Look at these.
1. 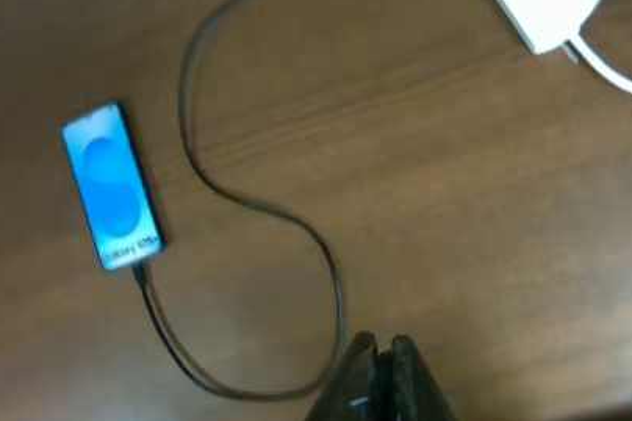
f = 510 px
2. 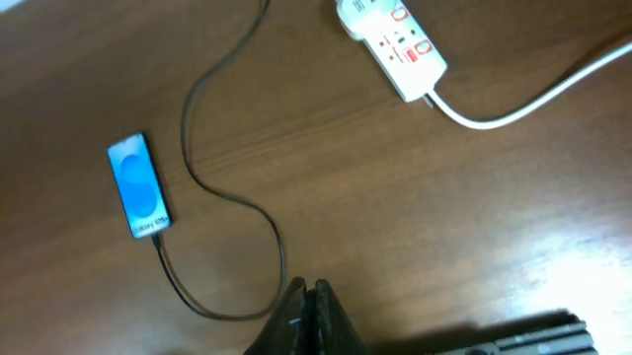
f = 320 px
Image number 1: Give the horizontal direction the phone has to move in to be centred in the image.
Right
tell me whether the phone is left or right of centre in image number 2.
Left
